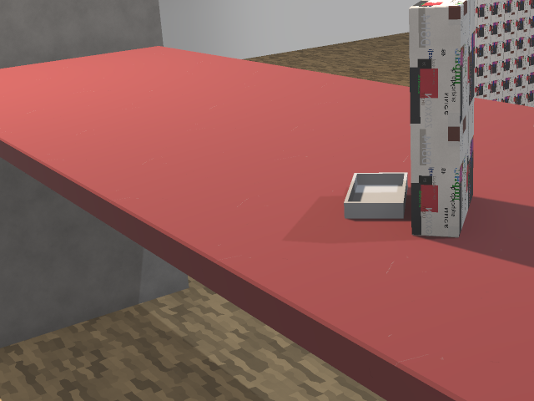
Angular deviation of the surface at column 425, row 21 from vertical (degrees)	0
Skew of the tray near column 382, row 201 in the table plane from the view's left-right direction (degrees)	78
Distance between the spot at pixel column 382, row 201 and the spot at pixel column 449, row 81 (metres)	0.15
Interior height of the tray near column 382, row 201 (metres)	0.01
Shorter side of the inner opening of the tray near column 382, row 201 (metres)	0.04
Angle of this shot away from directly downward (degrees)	72
